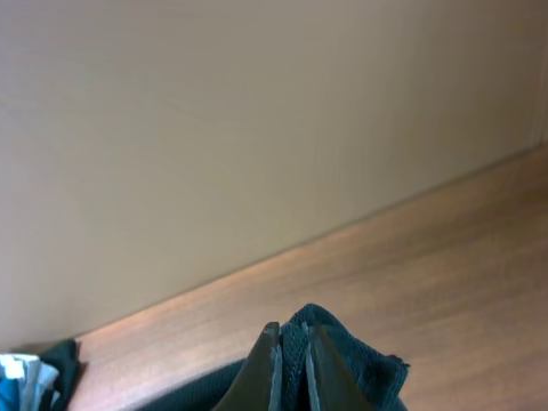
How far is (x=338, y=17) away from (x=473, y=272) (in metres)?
0.433

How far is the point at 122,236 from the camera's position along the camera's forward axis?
672 mm

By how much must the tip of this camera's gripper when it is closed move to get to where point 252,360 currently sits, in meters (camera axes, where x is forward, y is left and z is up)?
(-0.023, 0.011, 0.005)

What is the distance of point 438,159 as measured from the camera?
658mm

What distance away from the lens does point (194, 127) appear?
53.7 centimetres

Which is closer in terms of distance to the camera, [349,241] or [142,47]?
[142,47]

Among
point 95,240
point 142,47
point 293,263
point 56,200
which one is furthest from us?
point 293,263

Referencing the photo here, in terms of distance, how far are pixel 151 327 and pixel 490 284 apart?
654mm

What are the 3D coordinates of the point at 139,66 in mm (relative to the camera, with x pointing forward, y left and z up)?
(464, 164, 170)

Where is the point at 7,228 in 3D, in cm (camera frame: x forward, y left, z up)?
(61.7, 42.4, -3.7)

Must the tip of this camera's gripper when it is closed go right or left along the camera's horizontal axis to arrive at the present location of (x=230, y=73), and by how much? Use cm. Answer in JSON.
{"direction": "left", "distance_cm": 6.3}

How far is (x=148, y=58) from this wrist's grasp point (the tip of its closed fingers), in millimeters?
450

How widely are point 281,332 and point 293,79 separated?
1.538 feet

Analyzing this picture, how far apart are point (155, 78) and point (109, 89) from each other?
0.060 meters

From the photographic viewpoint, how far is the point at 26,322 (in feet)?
2.653

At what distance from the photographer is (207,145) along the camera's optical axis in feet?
1.846

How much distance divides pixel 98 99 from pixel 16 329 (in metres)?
0.610

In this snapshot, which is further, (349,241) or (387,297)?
(349,241)

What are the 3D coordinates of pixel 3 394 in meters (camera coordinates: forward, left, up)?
(0.710, 0.492, -0.346)

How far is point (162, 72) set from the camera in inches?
18.61

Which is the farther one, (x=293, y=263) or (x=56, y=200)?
(x=293, y=263)

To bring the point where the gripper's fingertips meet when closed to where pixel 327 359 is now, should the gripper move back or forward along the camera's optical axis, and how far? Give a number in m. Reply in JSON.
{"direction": "back", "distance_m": 0.024}

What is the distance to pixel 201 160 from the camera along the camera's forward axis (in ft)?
1.904

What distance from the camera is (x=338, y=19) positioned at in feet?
1.501

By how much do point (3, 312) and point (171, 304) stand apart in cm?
32.1

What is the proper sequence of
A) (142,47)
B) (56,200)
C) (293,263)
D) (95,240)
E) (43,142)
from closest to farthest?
1. (142,47)
2. (43,142)
3. (56,200)
4. (95,240)
5. (293,263)

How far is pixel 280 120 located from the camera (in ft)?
1.807
